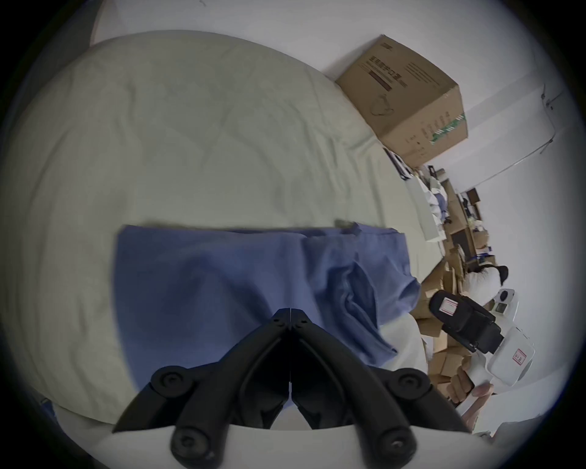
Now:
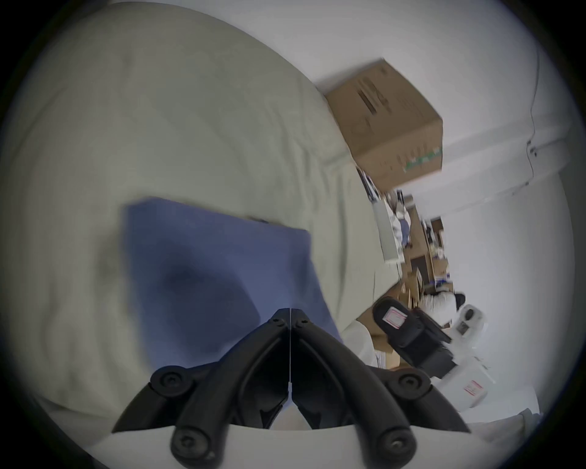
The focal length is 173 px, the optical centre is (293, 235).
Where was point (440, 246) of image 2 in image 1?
[479, 218]
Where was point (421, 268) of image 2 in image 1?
[463, 243]
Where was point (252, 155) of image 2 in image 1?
[277, 152]
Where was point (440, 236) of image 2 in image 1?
[477, 208]
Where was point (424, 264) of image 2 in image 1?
[465, 239]
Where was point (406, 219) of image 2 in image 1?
[442, 194]
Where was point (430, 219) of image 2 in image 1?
[465, 190]
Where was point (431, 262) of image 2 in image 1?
[471, 236]
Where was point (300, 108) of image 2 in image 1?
[314, 97]
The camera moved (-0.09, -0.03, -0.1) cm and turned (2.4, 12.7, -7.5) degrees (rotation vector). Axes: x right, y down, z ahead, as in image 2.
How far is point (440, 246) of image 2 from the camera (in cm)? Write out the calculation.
In image 1: (479, 218)
Lens distortion: too large to triangulate
Depth: about 218.8 cm
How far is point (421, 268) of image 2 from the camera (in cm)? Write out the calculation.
In image 1: (463, 243)
Lens distortion: too large to triangulate
Depth: about 182.0 cm
